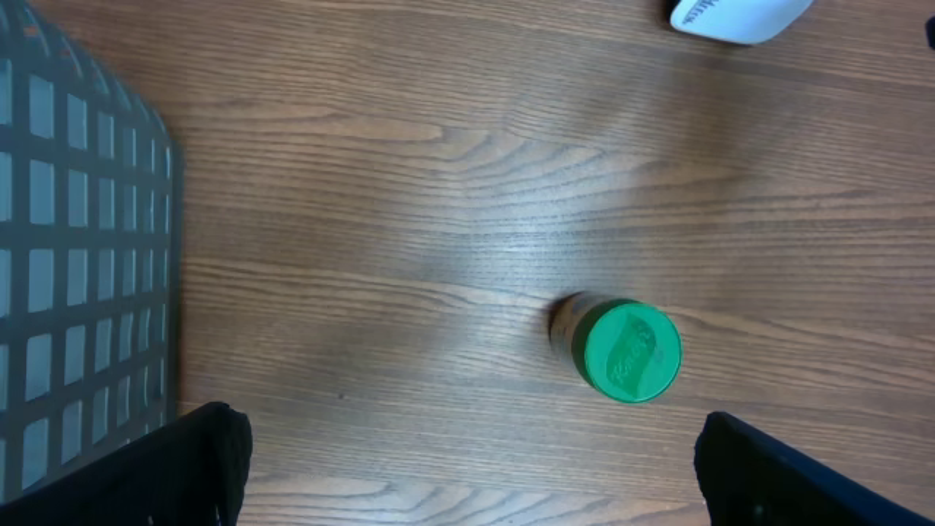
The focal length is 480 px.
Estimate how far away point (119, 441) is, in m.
0.260
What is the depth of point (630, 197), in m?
0.386
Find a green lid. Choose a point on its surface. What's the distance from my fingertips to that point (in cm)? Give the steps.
Where the fingertips would meet: pixel (465, 432), depth: about 9.5 cm
Green lid: pixel (634, 342), depth: about 30.3 cm
Ahead = object depth - fingertip depth = 30.3 - 9.5 = 20.8 cm
Right of the fingertips: about 10.6 cm
Down from the fingertips: about 1.6 cm
Straight-line distance = sqrt(ahead^2 + right^2 + down^2) = sqrt(20.8^2 + 10.6^2 + 1.6^2) = 23.4 cm
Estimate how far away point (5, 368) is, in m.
0.178
